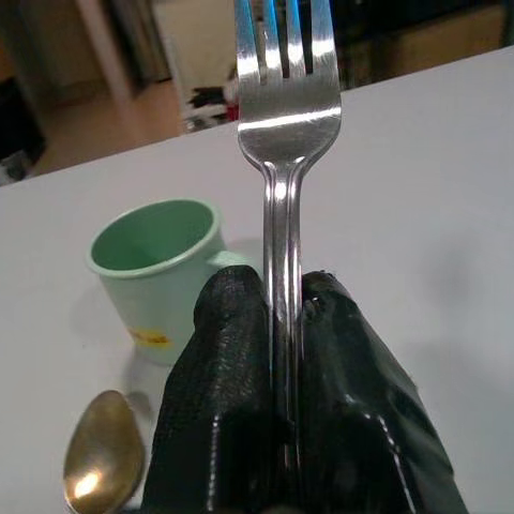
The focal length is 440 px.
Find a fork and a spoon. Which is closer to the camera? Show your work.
Fork: at (286, 119), depth ≈ 11.9 cm
Spoon: at (103, 463), depth ≈ 23.5 cm
Depths: 11.9 < 23.5
Closer to the camera: fork
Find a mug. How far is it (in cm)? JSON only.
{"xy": [159, 274], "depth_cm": 24.7}
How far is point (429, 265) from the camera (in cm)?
31.6
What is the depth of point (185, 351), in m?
0.07
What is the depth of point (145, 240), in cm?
31.1
